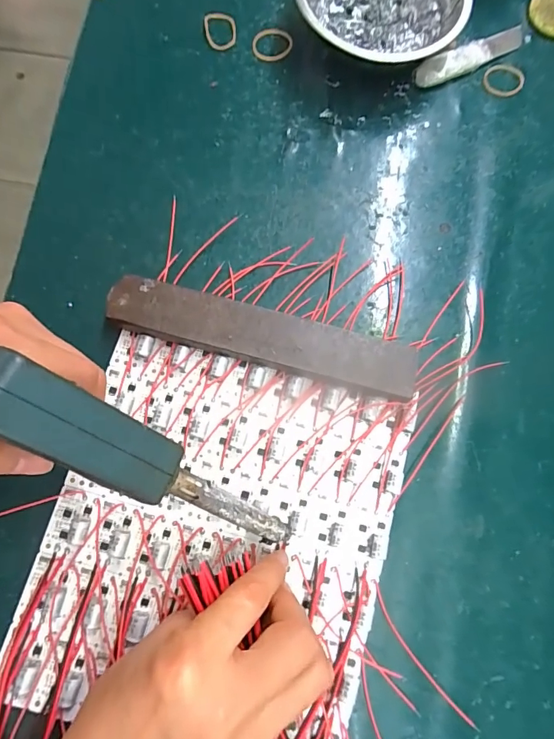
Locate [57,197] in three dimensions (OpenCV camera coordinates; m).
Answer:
(-0.160, -0.126, 0.312)

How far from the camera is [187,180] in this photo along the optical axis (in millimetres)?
316

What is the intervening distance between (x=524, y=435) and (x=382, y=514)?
10.8cm

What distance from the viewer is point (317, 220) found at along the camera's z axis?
1.007 feet

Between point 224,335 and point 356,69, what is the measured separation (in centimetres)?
23.4

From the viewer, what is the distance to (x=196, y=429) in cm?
26.6

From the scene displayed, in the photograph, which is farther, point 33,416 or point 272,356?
point 272,356

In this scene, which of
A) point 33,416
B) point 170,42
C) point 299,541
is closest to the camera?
point 33,416

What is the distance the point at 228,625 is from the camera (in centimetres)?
19.4

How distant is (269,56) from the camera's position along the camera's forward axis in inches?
13.17

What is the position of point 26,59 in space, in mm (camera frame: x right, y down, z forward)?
(-754, -935, 1283)

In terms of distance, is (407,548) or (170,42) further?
(170,42)

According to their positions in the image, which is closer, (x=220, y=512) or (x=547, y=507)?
(x=220, y=512)

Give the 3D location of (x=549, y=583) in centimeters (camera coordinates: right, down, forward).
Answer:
(16.9, 13.3, 26.4)

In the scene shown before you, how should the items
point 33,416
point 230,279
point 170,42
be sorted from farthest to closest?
point 170,42 > point 230,279 > point 33,416

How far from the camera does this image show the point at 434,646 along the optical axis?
0.844 feet

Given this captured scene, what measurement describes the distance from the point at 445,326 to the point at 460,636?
7.65 inches

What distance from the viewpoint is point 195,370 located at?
0.28m

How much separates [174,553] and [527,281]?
298mm

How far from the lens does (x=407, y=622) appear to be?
0.854 ft

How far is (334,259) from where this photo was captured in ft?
0.97

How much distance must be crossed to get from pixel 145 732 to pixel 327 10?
0.46m

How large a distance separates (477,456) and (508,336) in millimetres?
85
